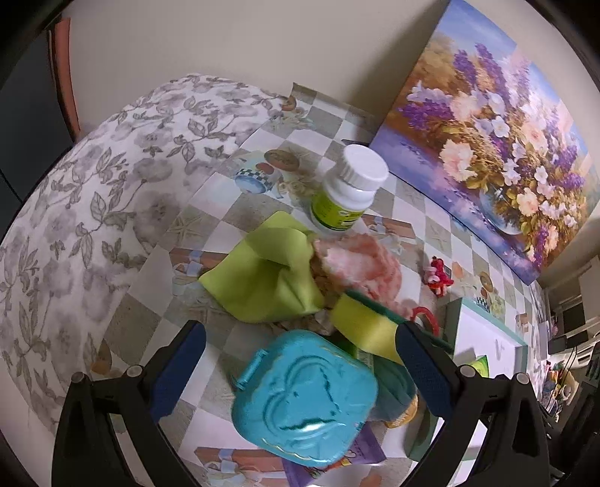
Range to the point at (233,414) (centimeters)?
Around 11 centimeters.

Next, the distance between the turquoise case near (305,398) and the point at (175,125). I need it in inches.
I get 16 inches.

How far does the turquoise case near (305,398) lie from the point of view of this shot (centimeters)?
Roughly 11 centimeters.

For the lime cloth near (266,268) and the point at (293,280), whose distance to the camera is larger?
The lime cloth near (266,268) lies farther out.

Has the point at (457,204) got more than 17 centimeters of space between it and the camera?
Yes

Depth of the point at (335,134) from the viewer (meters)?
Maybe 0.38 meters.

